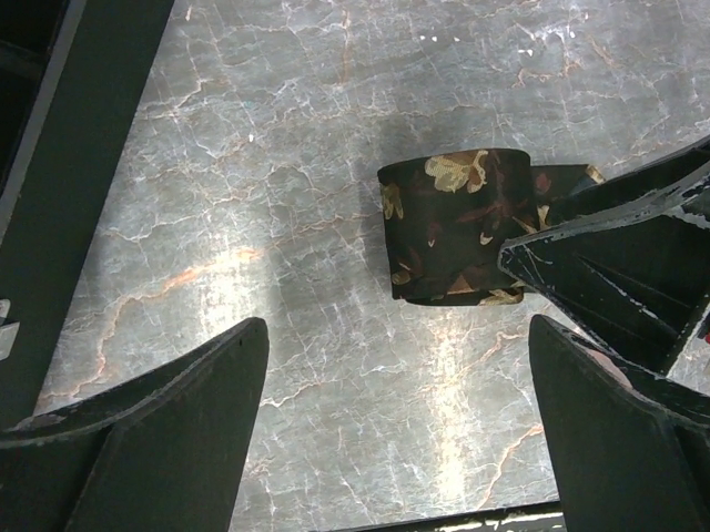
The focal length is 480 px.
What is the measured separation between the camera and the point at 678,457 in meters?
0.06

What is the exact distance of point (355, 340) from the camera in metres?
0.28

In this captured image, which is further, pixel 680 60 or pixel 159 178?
pixel 680 60

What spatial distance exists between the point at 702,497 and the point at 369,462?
246mm

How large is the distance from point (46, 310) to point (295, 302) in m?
0.12

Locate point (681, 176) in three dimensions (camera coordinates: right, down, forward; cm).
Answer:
(12.8, -3.5, 17.5)

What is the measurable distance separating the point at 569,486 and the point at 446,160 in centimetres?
15.2

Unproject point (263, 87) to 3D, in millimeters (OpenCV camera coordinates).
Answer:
(-50, -99, 271)

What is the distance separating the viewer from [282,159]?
27.4 cm

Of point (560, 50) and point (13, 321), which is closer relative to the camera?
point (13, 321)

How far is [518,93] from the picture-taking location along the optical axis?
0.28m

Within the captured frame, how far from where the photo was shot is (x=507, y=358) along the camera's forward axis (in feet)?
0.96

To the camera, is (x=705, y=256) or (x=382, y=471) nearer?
(x=705, y=256)

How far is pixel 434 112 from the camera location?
0.28 metres

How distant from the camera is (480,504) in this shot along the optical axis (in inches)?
11.57

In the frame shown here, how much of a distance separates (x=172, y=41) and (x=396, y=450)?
0.862 feet

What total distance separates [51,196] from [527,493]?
1.006 ft

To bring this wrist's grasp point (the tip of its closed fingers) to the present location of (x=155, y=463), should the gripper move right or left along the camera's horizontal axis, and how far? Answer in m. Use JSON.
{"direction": "left", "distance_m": 0.047}

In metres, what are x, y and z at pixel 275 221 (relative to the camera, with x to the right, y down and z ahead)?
(-0.044, -0.025, 0.275)

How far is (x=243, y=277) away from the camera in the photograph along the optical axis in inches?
10.81

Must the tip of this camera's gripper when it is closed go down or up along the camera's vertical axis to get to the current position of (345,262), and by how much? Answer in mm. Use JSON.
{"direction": "up", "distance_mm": 21}

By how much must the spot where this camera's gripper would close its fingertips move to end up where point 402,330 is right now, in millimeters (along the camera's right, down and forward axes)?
(15, 20, 136)

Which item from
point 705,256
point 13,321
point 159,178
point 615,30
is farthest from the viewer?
point 615,30

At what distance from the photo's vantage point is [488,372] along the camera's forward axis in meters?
0.29

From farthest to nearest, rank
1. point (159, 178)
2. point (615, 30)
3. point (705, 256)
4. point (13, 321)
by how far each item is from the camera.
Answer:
point (615, 30) → point (159, 178) → point (13, 321) → point (705, 256)

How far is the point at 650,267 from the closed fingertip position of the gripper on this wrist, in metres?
0.09

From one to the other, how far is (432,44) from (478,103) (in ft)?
0.14
